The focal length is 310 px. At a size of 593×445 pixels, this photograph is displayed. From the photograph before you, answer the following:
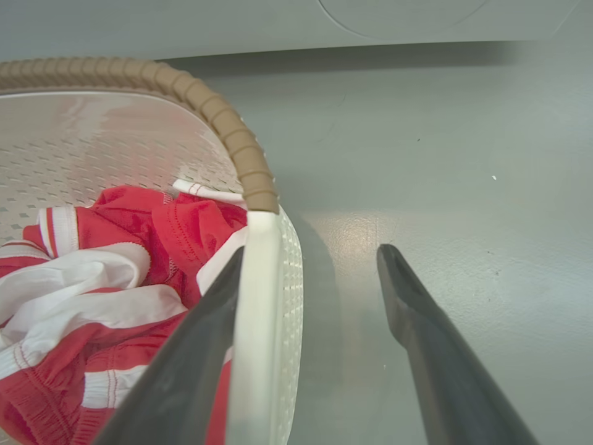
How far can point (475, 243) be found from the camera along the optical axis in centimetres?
18.4

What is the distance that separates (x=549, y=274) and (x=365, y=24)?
0.673 ft

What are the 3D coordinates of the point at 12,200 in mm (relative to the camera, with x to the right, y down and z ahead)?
(-204, -15, 235)

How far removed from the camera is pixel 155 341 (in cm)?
17.8

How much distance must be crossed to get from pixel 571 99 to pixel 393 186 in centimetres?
12.8

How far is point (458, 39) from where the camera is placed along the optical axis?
215mm

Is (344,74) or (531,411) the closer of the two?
(531,411)

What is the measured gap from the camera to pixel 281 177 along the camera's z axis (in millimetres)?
236

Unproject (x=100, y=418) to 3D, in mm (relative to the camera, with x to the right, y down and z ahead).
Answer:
(-105, 105, 162)

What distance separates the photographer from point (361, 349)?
19.3cm

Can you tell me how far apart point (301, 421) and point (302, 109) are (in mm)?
226

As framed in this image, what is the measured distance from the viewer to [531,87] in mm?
194

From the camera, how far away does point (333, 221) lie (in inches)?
8.54

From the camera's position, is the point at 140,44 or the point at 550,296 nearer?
the point at 550,296

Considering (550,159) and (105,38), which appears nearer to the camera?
(550,159)

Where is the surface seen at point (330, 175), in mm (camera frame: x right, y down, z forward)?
(25, -34, 225)

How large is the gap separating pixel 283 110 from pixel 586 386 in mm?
271

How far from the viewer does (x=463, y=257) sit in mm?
185

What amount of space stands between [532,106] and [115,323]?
0.956 ft

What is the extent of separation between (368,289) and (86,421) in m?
0.177

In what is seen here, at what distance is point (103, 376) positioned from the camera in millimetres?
172
